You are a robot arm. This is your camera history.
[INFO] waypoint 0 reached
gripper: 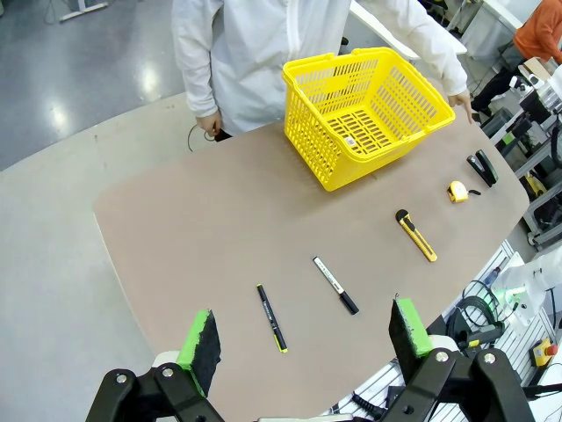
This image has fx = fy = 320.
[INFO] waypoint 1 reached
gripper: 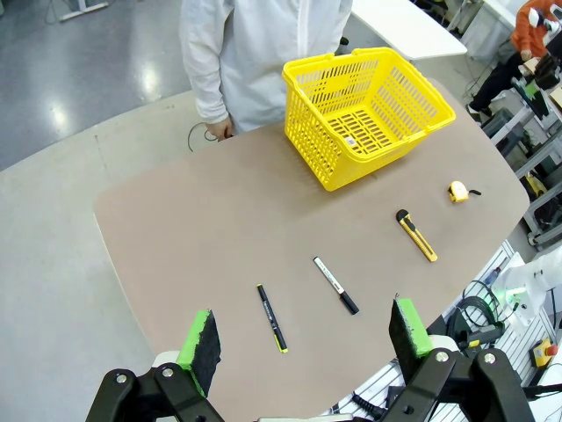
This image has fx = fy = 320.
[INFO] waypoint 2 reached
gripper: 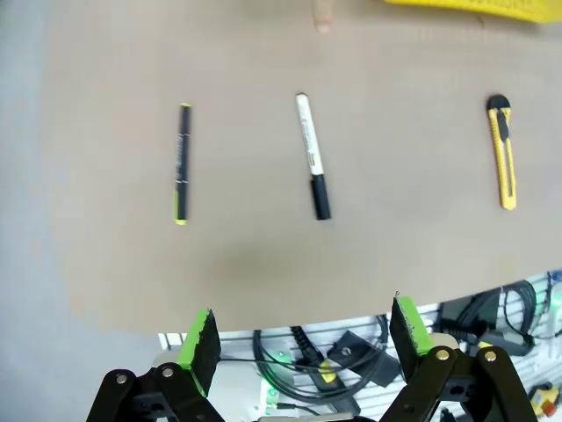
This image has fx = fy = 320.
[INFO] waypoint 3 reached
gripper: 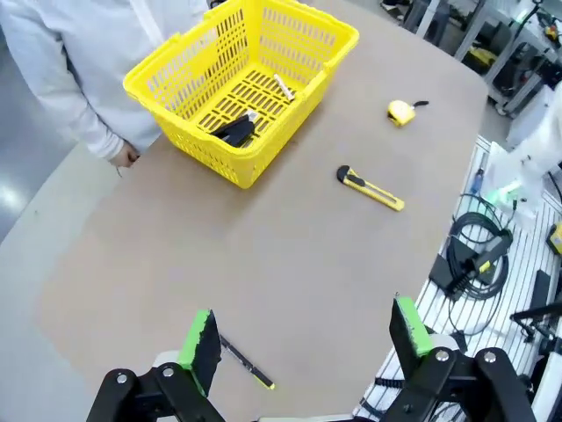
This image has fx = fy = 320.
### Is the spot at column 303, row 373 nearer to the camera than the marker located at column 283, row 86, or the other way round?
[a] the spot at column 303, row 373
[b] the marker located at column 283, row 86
[a]

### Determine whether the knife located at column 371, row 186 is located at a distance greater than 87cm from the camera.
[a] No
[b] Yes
[a]

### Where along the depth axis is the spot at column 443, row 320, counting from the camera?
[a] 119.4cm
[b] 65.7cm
[b]

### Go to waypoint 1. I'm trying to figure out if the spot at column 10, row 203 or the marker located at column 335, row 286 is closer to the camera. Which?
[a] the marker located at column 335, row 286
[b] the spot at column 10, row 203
[a]

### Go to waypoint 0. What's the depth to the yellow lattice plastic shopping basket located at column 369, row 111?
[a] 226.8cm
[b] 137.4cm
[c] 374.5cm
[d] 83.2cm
[d]

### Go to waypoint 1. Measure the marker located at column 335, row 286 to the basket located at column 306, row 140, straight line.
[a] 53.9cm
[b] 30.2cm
[b]

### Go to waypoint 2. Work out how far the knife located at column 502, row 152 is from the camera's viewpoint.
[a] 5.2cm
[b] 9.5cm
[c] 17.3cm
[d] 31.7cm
[d]

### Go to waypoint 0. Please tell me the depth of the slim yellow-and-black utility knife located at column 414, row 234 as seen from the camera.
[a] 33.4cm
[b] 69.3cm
[b]

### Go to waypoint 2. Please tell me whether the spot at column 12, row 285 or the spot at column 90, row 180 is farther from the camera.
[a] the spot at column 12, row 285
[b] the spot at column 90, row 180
[a]

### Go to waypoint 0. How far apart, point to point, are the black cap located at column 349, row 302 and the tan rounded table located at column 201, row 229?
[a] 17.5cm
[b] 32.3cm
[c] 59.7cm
[b]

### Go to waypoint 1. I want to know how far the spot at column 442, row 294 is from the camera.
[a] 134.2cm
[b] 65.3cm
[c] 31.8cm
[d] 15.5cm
[b]

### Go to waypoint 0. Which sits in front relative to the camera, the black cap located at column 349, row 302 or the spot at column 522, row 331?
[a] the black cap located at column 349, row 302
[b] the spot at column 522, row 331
[a]

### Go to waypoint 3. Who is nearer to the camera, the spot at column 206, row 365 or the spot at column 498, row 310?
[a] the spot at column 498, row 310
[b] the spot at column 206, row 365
[b]

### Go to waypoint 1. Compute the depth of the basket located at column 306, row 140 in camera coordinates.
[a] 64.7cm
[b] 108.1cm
[a]

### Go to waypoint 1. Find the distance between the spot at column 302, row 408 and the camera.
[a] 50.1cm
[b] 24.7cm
[a]

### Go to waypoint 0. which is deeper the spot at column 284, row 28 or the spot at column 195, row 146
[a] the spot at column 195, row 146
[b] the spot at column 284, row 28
[a]

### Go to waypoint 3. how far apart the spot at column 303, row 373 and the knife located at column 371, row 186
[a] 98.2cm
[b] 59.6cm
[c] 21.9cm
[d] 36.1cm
[d]

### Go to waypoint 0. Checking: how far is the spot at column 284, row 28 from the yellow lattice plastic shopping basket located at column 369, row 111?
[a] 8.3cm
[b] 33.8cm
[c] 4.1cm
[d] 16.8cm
[b]

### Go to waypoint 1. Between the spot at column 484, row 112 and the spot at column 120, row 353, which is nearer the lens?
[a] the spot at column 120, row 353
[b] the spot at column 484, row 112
[a]

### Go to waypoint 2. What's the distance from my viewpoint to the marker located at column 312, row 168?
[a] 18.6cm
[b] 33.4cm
[b]

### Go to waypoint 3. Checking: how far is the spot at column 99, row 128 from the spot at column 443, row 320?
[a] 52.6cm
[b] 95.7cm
[b]

